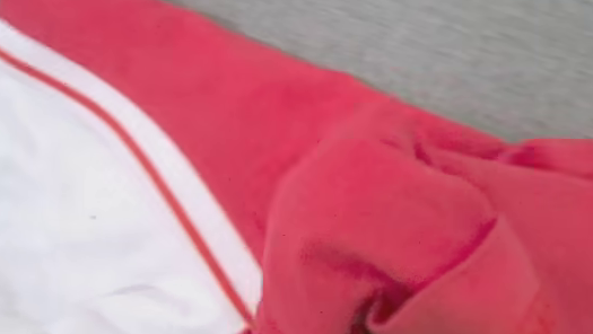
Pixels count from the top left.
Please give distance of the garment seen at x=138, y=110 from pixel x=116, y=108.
0.8 centimetres

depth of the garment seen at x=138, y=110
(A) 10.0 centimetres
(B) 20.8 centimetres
B

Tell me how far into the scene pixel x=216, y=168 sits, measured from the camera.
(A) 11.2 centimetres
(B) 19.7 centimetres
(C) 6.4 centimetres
B

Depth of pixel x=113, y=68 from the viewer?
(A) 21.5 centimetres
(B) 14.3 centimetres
A

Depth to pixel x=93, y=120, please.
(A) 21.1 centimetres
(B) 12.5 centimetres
A

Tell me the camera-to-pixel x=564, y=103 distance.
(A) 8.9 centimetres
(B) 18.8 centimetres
B

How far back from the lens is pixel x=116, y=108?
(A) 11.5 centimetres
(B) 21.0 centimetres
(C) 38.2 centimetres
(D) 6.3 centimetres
B

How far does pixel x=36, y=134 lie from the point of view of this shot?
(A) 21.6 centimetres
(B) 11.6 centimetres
A

